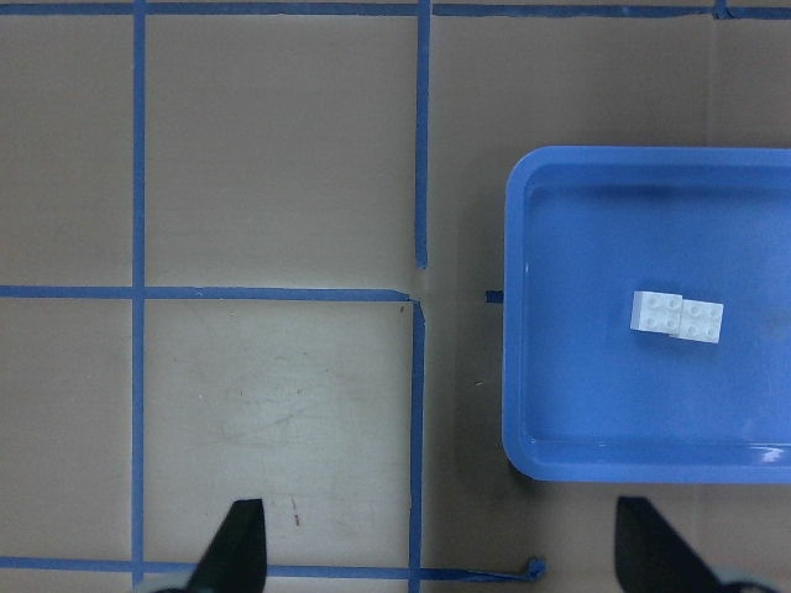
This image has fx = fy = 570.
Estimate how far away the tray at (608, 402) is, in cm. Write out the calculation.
Real size ≈ 26.2 cm
Edge pixels: (647, 148), (647, 481)
Size in pixels = 481 - 148 = 333 px
Depth = focal length × real size / size in pixels = 570 × 26.2 / 333 = 44.8 cm
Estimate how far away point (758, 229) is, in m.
0.478
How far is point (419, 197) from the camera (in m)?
0.485
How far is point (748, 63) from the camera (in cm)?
47.5
